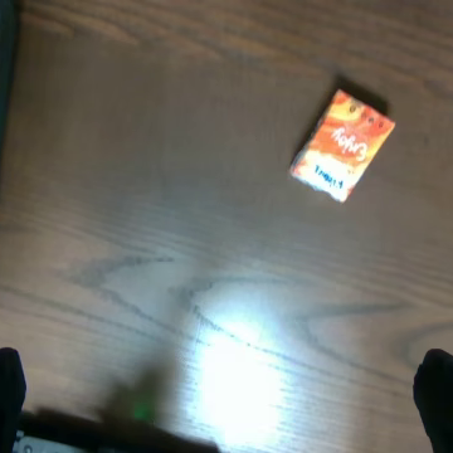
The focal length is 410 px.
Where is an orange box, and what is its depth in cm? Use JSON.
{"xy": [334, 159], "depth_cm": 32.0}
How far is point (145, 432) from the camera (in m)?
0.422
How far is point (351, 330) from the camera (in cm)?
38.2
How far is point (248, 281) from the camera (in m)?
0.382
